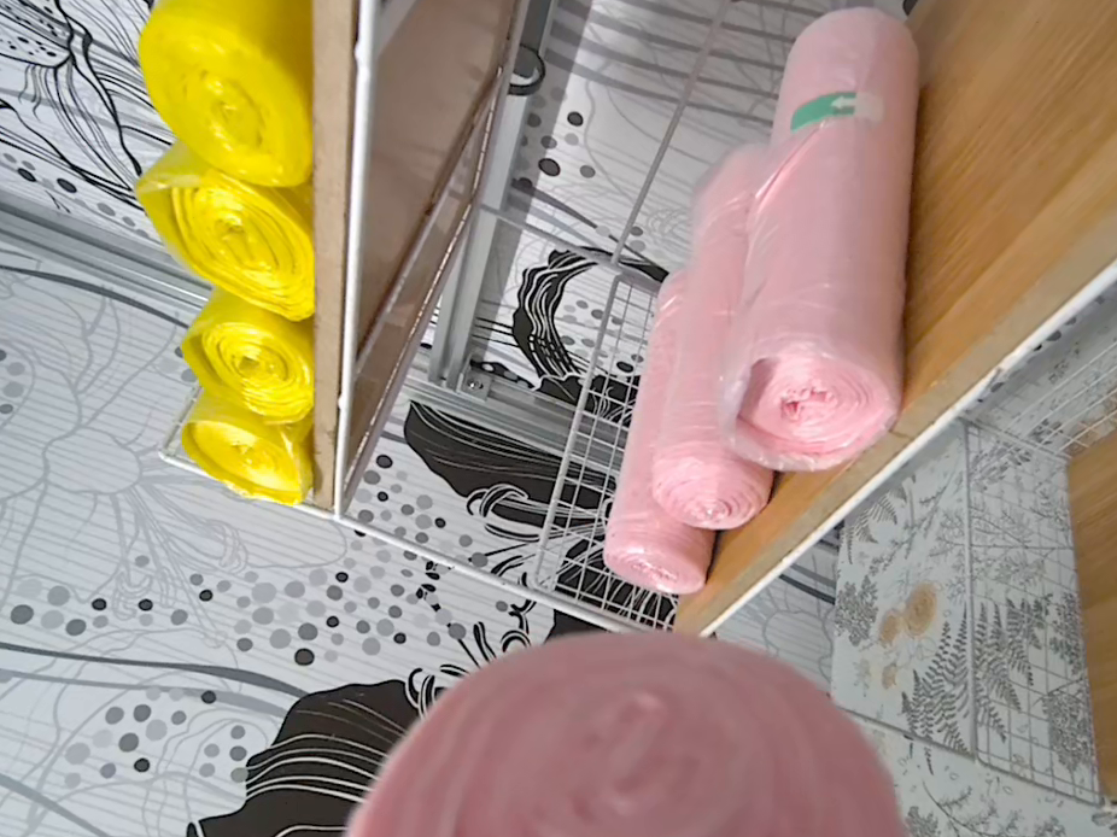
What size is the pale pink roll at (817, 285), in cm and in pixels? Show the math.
Actual span ≈ 15.7 cm
Opposite edges: (807, 469), (832, 13)
Span in the image = √((832 - 807)² + (469 - 13)²) = 457 px
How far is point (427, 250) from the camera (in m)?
0.346
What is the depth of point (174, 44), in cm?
17.8
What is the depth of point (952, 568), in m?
0.605
